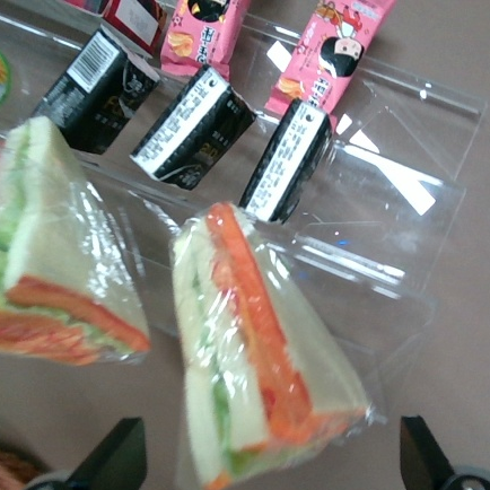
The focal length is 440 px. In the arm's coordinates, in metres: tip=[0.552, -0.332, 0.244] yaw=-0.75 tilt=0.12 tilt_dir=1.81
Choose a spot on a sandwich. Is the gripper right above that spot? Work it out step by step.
Sandwich: pixel (260, 357)
Where the gripper would land: (279, 415)
Offset right in the picture ≈ -0.009 m
Offset up in the picture ≈ 0.017 m
Picture right, in the arm's axes = (cos(yaw), sin(yaw)) = (cos(-0.75), sin(-0.75)) = (0.732, -0.682)
Picture up, in the arm's axes = (-sin(yaw), cos(yaw)) = (0.682, 0.732)
Move = offset right * picture right + offset up * picture up = -0.009 * (0.732, -0.682) + 0.017 * (0.682, 0.732) = (0.005, 0.019) m
Goal = tip + move = (0.552, -0.332) + (0.005, 0.019) = (0.557, -0.313) m
Distance to move = sqrt(0.005^2 + 0.019^2) = 0.01965 m
Lined up (within 0.02 m)? 0.01965 < 0.02, so yes
